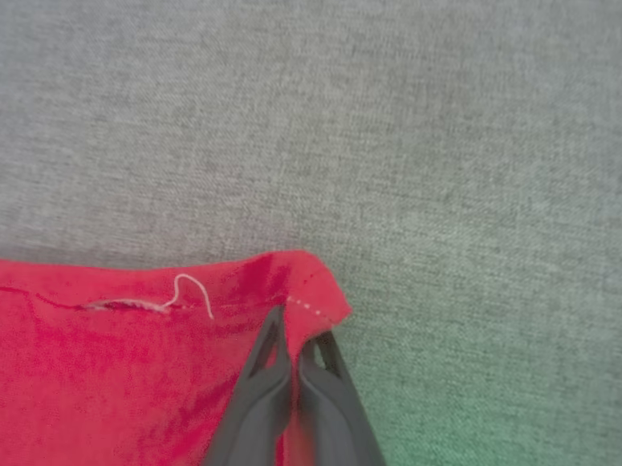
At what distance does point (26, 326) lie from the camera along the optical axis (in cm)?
9.9

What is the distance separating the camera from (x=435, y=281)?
103 mm

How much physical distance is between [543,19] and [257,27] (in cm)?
8.7

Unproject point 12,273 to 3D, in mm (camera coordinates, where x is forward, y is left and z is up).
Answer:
(103, 82, -11)

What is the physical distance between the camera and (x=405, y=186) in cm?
10.9

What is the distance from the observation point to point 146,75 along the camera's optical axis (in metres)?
0.12

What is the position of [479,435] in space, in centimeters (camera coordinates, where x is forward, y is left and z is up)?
(9.5, -4.0, -4.9)

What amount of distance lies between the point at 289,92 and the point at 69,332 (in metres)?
0.09

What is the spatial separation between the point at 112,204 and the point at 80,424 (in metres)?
0.06

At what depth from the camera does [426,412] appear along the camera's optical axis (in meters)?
0.10

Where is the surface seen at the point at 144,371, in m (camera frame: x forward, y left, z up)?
(0.096, 0.042, -0.035)

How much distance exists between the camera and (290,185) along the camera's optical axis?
0.362ft

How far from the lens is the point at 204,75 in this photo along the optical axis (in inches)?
4.76

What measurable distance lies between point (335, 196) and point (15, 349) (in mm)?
94

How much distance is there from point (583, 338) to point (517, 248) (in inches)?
1.04

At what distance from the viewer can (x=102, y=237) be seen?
0.11 meters

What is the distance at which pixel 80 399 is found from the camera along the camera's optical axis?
0.10 m

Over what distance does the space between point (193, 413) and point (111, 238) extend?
0.05m
